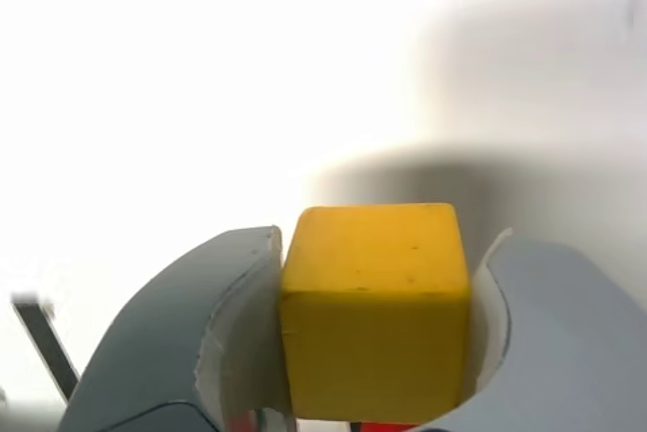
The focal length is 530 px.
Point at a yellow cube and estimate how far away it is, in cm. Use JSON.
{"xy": [376, 309], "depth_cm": 10.8}
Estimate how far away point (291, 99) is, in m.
0.220
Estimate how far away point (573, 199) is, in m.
0.217
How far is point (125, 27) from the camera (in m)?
0.219
